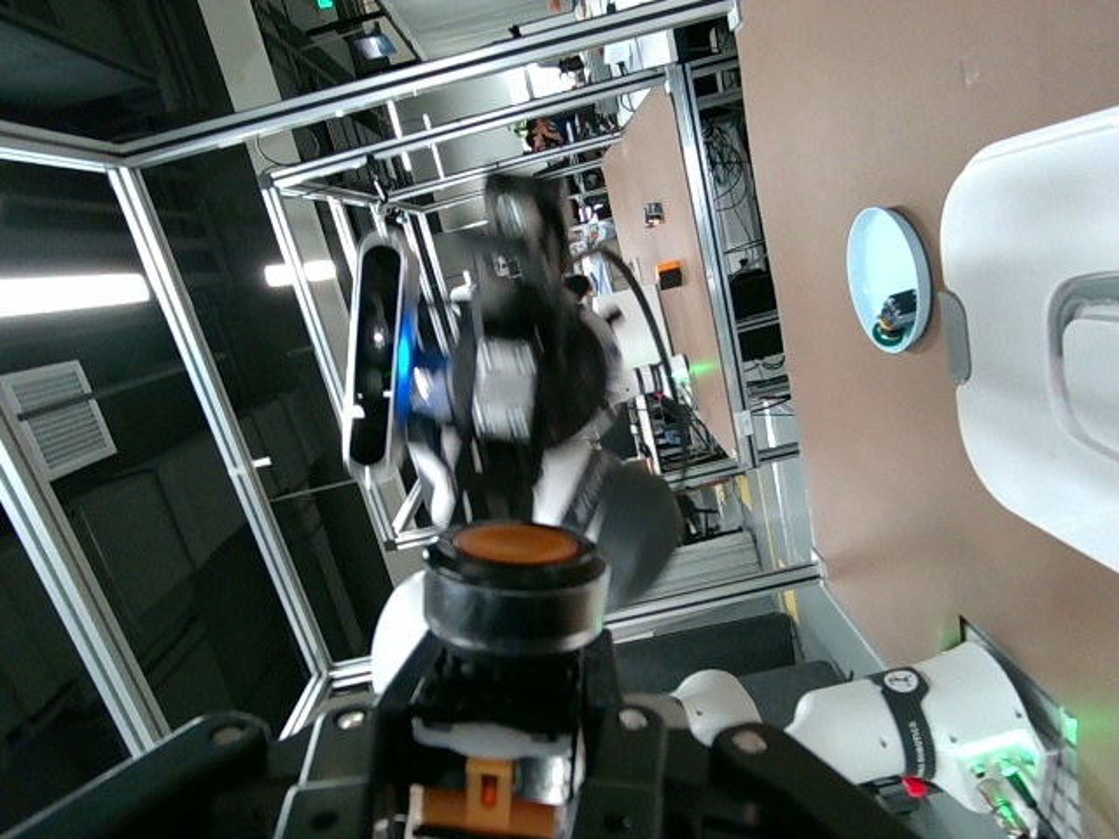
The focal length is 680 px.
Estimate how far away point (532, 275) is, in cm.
26.4
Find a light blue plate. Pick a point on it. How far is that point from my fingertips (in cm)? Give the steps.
Where the fingertips would meet: at (519, 668), depth ≈ 16.4 cm
Light blue plate: at (887, 263), depth ≈ 83.8 cm
Ahead = object depth − fingertip depth = 83.8 − 16.4 = 67.4 cm
Right of the fingertips ≈ 41.4 cm
Down from the fingertips ≈ -25.8 cm
Straight-line distance = √(ahead² + right² + down²) = √(67.4² + 41.4² + (-25.8)²) = 83.2 cm
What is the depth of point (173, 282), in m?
1.314
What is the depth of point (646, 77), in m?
2.007
